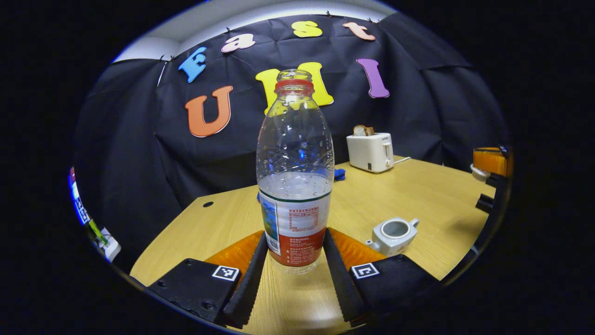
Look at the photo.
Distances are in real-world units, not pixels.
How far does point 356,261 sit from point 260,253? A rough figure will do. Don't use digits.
Seven centimetres.
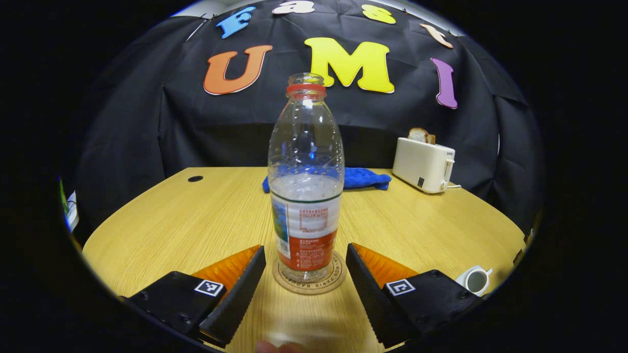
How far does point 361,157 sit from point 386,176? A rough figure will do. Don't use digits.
Seventeen centimetres.
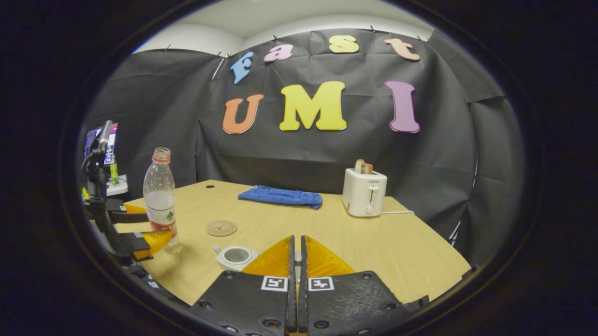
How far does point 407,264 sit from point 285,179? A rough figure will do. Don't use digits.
Sixty-nine centimetres.
